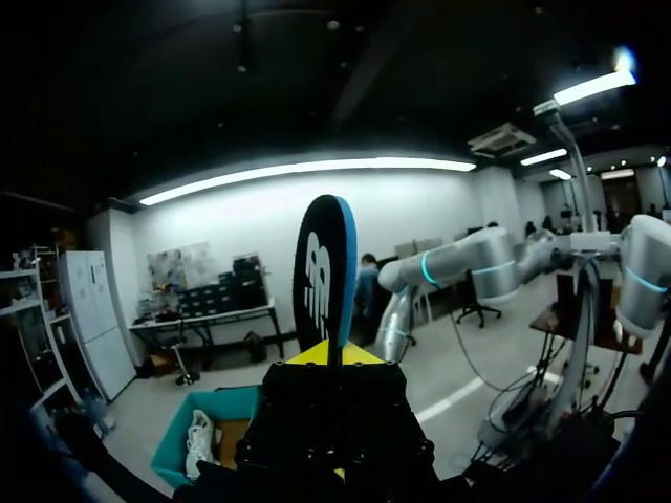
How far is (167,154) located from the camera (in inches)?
92.47

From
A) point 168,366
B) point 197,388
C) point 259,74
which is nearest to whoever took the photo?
point 259,74

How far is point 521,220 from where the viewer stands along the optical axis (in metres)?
4.486

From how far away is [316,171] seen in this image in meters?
3.278

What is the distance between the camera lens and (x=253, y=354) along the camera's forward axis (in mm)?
2554

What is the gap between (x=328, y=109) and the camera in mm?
2317

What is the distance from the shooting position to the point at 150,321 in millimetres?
2305

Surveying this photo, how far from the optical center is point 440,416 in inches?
46.52

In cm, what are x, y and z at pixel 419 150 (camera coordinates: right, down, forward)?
(146.9, -187.5, 337.3)

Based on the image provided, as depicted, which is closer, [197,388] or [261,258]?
[197,388]

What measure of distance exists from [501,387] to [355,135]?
3674 mm

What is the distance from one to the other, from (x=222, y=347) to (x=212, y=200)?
2.270 metres

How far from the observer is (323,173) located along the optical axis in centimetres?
330.3

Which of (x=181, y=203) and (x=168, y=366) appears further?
(x=181, y=203)

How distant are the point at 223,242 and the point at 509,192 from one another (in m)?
5.823

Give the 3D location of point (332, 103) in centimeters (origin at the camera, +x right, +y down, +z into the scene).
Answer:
(-3.9, -181.1, 215.2)

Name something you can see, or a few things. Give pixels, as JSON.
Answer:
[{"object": "insole", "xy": [326, 272]}]

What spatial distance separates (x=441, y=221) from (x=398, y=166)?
1340 mm
